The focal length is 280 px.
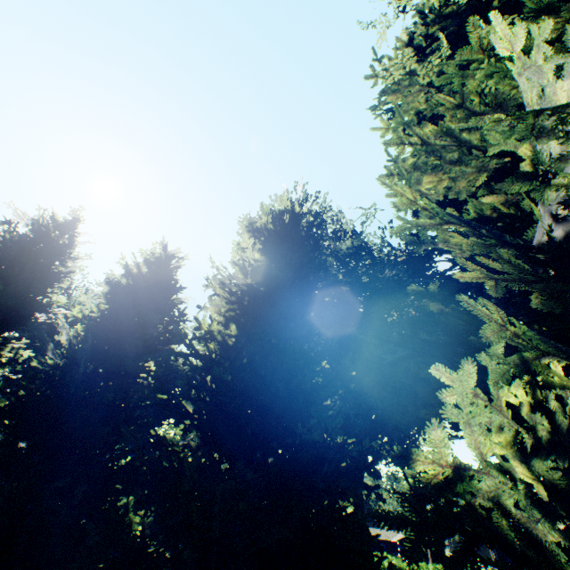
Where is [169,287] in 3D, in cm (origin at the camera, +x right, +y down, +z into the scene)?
(-449, 9, 1109)

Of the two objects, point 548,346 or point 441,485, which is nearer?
point 548,346

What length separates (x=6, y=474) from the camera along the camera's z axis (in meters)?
6.98

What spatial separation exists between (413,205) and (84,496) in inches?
367

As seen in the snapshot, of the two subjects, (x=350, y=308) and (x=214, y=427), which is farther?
(x=350, y=308)

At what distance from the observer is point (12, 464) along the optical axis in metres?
6.94

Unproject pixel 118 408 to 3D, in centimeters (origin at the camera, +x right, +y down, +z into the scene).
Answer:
(-487, 362, 836)

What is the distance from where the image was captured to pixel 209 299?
999cm

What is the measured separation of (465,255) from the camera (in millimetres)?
5230

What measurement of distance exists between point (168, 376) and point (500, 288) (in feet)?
107

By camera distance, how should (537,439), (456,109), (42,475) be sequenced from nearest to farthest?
(537,439) < (456,109) < (42,475)

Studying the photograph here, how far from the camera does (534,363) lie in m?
2.96

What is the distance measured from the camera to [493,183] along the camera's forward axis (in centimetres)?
723

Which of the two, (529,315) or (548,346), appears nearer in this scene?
(548,346)

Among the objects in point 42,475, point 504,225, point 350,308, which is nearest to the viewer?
point 504,225

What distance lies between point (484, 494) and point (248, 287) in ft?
26.7

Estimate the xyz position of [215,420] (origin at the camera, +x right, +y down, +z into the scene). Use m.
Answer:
(-1.79, 3.51, 7.38)

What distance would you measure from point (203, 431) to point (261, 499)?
251 cm

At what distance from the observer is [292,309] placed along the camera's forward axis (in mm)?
11000

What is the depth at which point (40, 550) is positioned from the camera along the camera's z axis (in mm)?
5719

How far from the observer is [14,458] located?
279 inches

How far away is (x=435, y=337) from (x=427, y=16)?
10.5 meters

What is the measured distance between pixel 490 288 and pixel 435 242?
6.09ft
